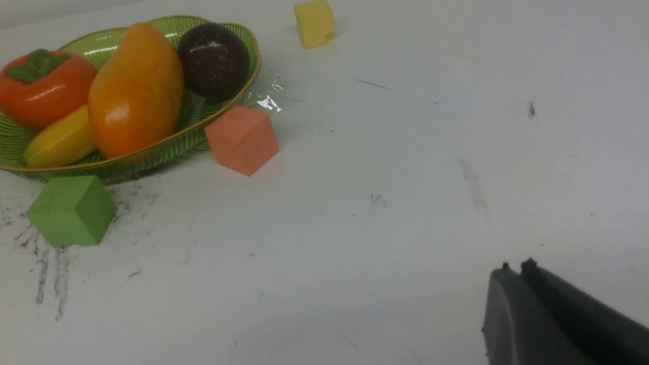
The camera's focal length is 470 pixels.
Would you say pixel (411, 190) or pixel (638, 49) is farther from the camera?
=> pixel (638, 49)
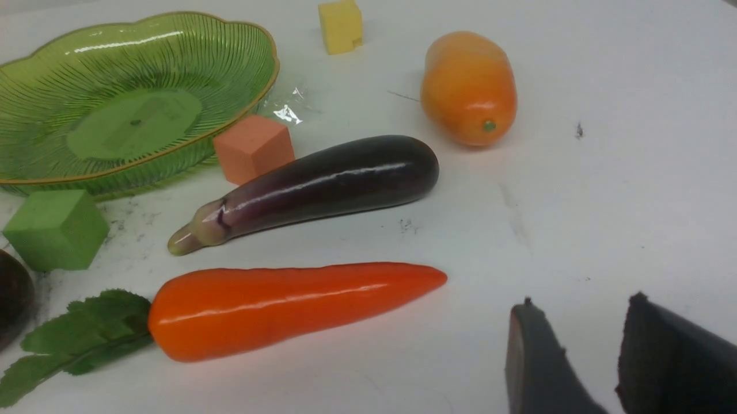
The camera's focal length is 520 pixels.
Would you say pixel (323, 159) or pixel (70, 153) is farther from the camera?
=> pixel (70, 153)
